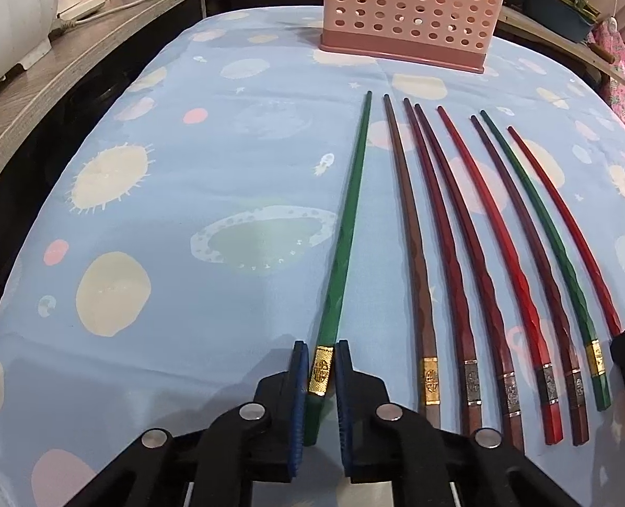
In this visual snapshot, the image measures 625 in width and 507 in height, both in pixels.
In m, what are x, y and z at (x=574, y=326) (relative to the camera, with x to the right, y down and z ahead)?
(0.144, 0.039, 0.130)

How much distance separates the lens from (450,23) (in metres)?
0.24

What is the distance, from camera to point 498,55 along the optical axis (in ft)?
1.08

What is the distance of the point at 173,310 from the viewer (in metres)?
0.14

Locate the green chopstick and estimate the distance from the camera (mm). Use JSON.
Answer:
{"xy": [347, 219], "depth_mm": 161}

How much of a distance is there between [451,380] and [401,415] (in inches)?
2.34

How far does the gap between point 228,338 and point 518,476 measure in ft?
0.38

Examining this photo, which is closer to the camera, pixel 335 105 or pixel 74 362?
pixel 74 362

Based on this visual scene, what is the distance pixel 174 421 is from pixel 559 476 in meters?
0.18

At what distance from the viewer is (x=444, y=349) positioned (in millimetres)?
127

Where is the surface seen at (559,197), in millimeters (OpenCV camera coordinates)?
(176, -43, 177)

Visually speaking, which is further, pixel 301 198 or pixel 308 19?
pixel 308 19

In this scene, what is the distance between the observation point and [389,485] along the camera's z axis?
0.318 ft

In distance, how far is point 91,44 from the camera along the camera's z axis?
0.622 feet

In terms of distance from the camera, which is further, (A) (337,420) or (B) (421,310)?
(B) (421,310)

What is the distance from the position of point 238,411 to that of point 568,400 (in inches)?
6.00

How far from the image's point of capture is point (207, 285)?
142 mm

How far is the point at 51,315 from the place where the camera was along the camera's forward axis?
129 mm
